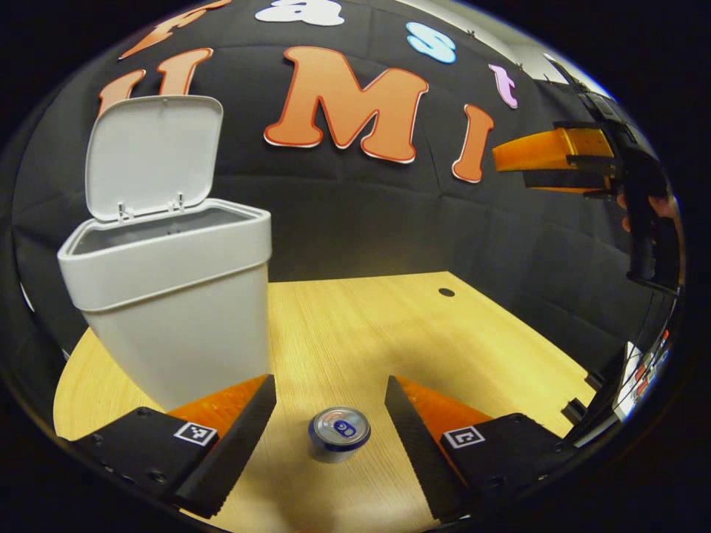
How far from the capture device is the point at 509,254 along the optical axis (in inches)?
35.31

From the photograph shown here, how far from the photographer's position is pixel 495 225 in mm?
842

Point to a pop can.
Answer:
(339, 431)

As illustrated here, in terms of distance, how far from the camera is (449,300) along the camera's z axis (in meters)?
0.688

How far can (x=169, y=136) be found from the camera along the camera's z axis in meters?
0.215

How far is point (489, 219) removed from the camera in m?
0.812

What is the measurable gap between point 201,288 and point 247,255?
0.184 ft

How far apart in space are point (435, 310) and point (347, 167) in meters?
0.479

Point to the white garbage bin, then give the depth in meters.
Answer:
[175,295], 0.155 meters

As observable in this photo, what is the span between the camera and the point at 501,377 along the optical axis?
1.227 ft

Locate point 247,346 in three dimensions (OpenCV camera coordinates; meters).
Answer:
(-0.130, 0.111, 0.253)

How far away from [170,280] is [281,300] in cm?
43.6

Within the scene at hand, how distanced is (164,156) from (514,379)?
0.779m

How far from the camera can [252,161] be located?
1.392ft

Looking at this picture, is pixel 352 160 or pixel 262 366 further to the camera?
pixel 352 160

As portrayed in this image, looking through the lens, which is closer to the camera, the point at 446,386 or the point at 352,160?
the point at 446,386

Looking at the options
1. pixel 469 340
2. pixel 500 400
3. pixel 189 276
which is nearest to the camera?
pixel 189 276

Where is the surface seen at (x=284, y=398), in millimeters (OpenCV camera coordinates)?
(-108, 238, 310)

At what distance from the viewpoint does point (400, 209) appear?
0.646 m
